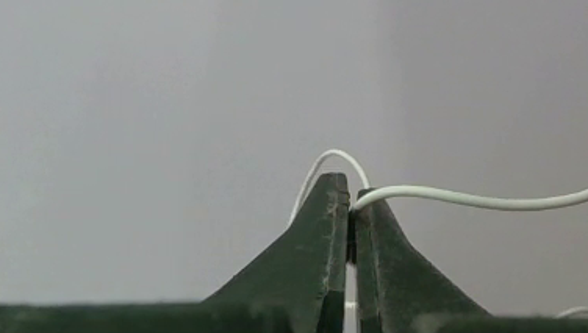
how far is it the surface at x=27, y=258 to the surface at x=535, y=291
Report lengths in cm. A rough figure will do.
36 centimeters.

Where along the depth axis is the surface at x=210, y=132, counting from the camera? Report lengths in cm. A rough figure will do.
48 centimeters.

Distance, the surface at x=133, y=3 to the surface at x=210, y=132? Report lengths in cm. A rough figure will do.
11 centimeters.

For this image, determine the depth of the surface at x=535, y=291. Report lengths in cm. A rough figure will do.
50 centimeters.

